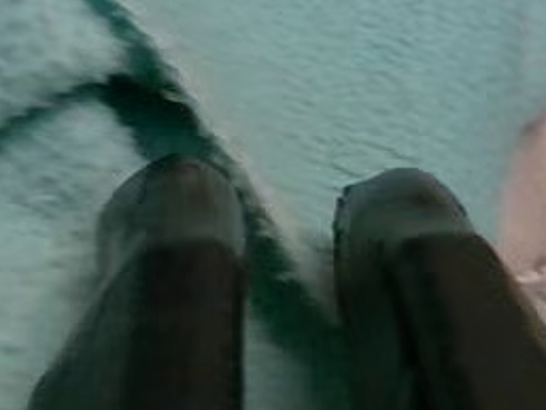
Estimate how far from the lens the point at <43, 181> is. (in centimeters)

Approx. 10.2cm.

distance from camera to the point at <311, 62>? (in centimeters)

Approx. 13.1cm.

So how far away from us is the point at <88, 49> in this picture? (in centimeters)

Approx. 9.7cm.

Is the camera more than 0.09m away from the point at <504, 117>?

Yes.

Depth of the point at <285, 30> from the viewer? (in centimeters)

Approx. 13.1cm.

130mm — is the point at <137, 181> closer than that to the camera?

Yes.

